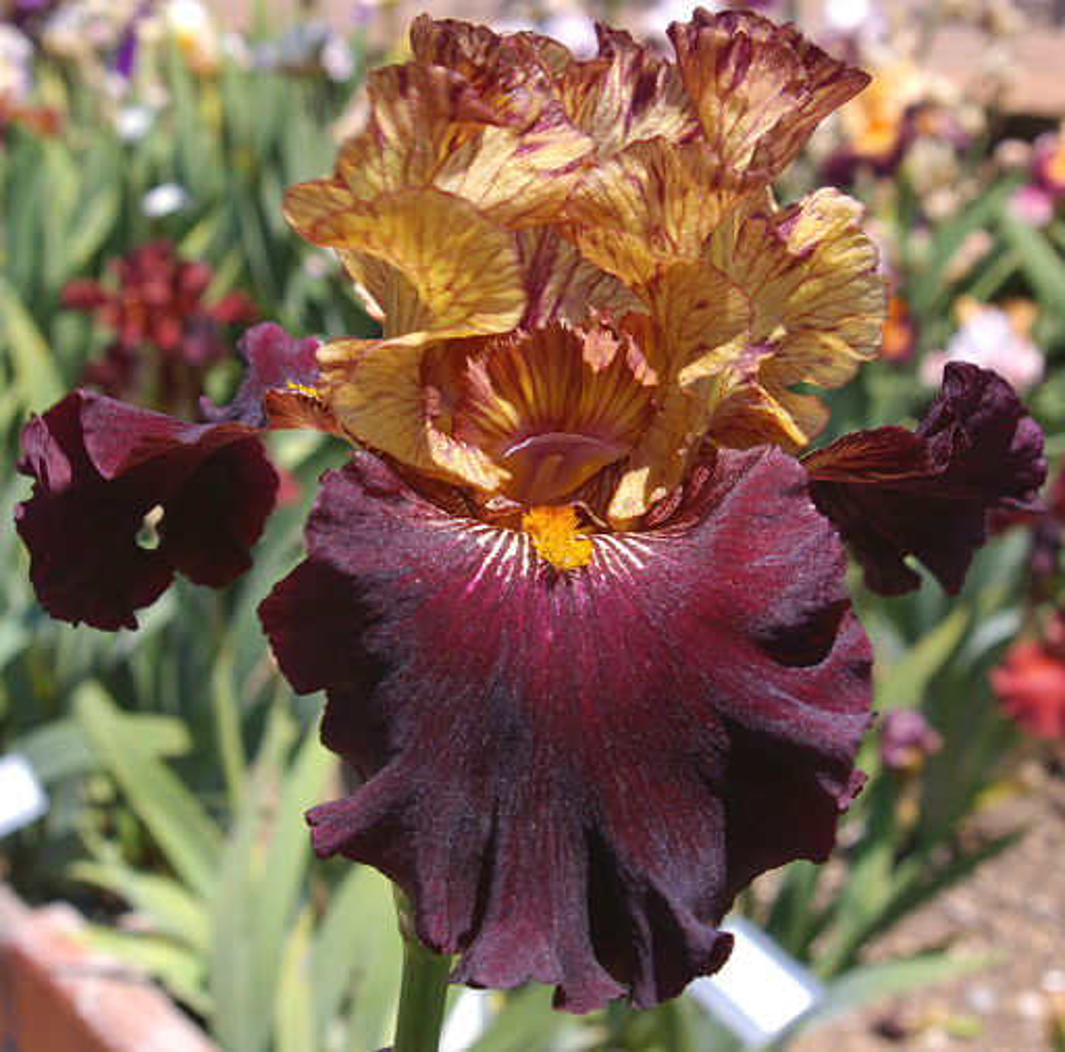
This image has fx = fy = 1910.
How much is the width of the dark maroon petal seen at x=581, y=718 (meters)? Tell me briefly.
It measures about 0.071 m.
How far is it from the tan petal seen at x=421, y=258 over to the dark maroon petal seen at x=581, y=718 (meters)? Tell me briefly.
Somewhere around 0.062 m.
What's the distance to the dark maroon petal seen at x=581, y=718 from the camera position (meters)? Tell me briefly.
Roughly 0.239 m.
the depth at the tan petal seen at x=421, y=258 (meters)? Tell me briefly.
The depth is 0.247 m.
